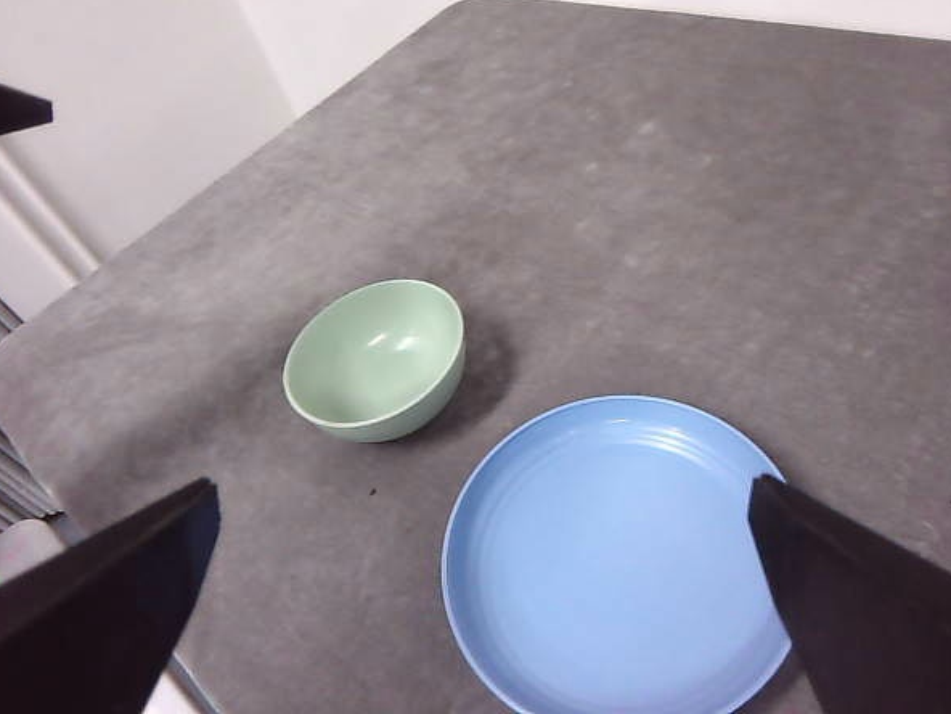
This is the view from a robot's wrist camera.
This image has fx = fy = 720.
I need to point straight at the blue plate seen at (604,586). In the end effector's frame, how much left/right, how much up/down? right: 6.7 centimetres, then down: 21.1 centimetres
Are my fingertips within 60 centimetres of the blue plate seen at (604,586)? yes
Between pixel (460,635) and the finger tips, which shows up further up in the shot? the finger tips
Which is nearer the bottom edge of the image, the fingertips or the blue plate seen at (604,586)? the blue plate seen at (604,586)
